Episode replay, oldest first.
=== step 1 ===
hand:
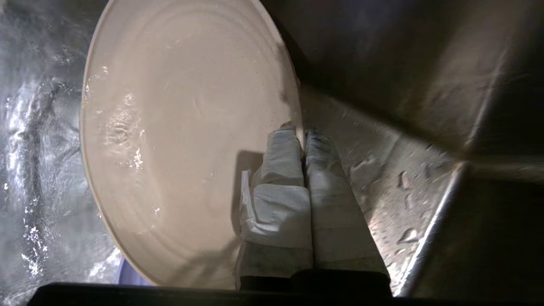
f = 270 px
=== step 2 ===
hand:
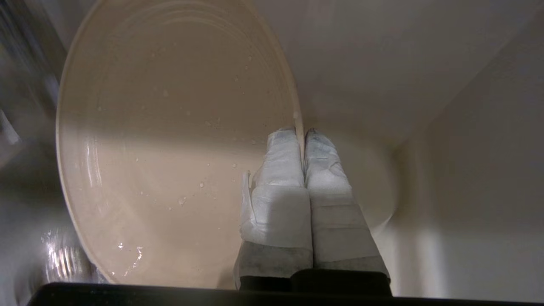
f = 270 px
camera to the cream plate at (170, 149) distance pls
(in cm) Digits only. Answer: 17.6
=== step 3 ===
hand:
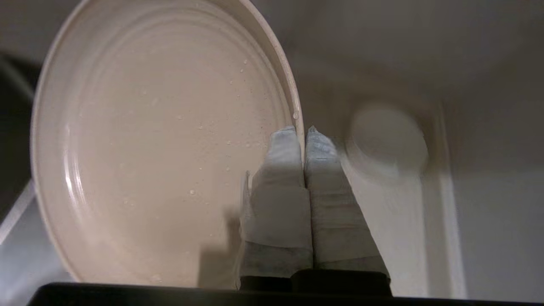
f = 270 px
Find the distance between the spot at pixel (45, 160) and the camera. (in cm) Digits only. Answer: 16.3
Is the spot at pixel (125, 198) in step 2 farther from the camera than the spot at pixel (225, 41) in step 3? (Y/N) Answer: Y
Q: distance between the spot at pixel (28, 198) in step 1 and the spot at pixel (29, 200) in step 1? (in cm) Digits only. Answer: 0.2
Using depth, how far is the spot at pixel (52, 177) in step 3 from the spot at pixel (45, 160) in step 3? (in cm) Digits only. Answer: 1.1
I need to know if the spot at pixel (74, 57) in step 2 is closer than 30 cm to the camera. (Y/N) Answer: Y
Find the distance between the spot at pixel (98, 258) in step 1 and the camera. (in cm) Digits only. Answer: 25.8
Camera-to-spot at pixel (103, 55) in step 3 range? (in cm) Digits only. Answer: 15.8
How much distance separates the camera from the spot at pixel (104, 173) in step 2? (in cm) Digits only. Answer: 17.7
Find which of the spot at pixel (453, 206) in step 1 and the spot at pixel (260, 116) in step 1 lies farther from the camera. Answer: spot at pixel (453, 206) in step 1
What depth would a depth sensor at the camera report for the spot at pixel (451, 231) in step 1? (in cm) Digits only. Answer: 24.2
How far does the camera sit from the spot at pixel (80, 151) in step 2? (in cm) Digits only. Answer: 17.3
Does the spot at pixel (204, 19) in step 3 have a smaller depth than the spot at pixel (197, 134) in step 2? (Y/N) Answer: Y
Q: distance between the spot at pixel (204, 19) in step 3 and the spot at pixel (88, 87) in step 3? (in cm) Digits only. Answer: 8.4
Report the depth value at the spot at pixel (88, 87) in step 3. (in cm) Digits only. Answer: 16.5
